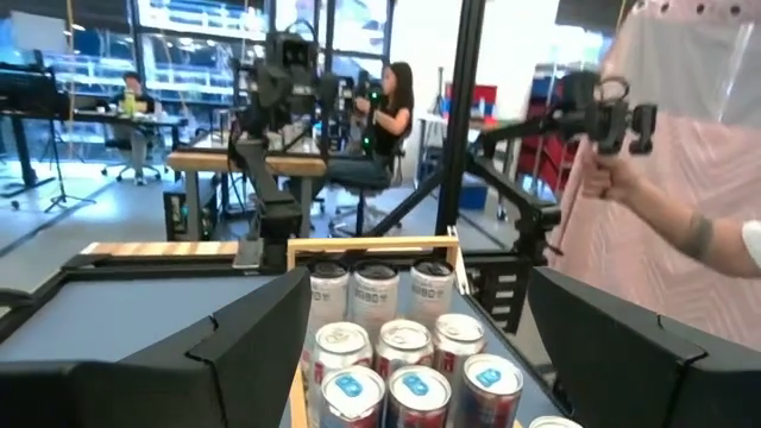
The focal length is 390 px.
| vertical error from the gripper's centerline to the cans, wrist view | Down by 20.3 cm. |
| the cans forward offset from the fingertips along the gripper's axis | 21.3 cm. |
